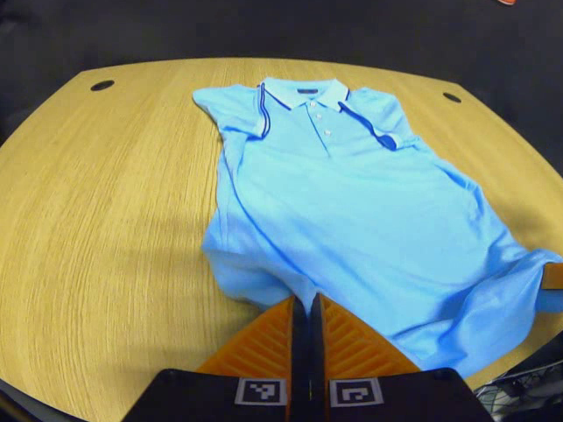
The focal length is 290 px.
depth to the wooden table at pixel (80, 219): 0.25 metres
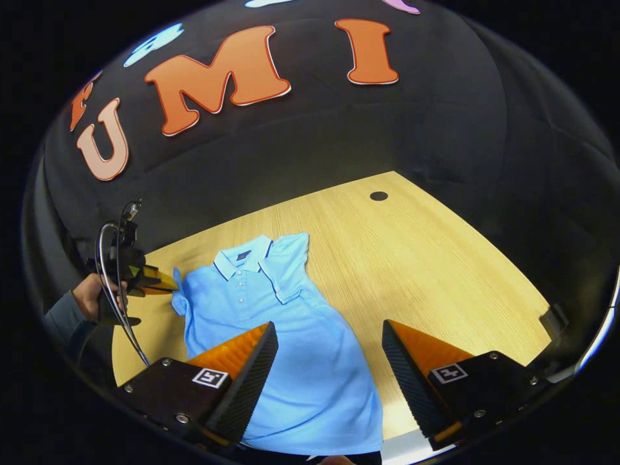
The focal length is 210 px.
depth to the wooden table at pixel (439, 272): 0.33 metres
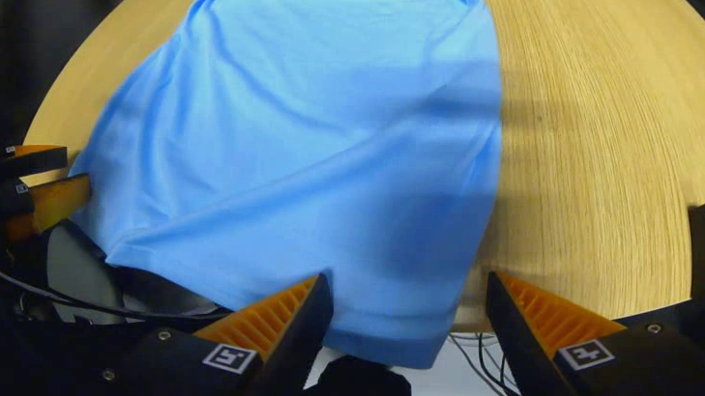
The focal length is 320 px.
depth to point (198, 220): 0.17 metres
